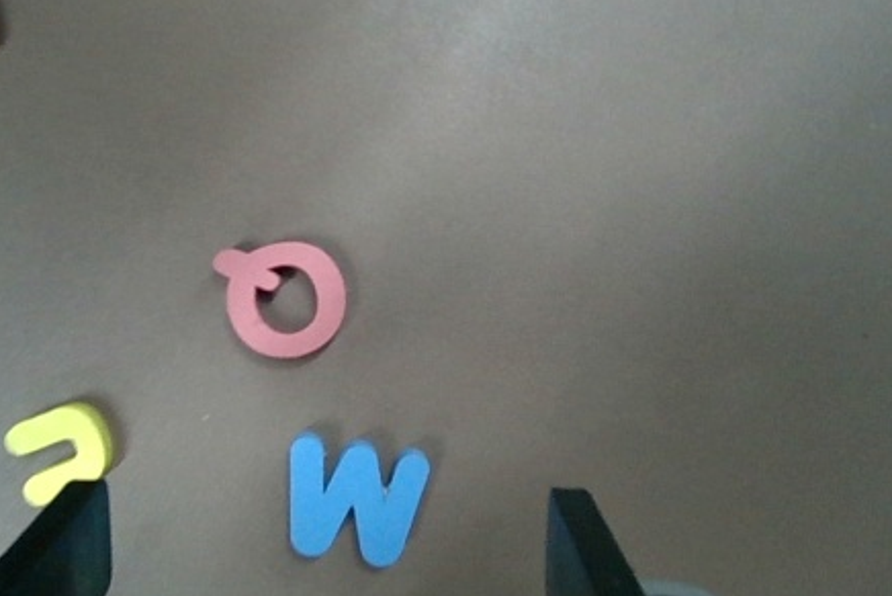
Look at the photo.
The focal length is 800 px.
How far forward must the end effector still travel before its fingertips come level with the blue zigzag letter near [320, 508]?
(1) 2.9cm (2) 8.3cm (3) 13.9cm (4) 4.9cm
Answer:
(4)
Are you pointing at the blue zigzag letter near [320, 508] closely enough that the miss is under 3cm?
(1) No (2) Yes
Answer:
(2)
